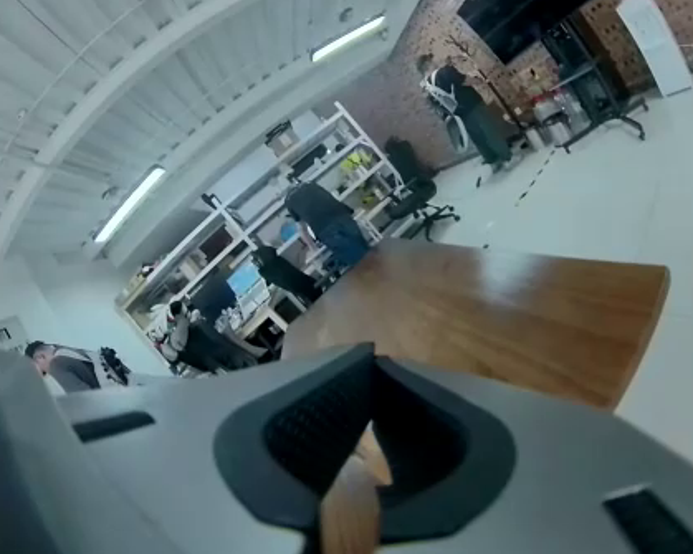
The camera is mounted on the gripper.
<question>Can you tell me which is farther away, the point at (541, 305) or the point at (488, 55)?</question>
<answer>point at (488, 55)</answer>
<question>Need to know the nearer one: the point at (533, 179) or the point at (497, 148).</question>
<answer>point at (533, 179)</answer>
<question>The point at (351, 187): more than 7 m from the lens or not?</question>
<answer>nope</answer>
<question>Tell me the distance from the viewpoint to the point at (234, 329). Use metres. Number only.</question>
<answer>2.03</answer>
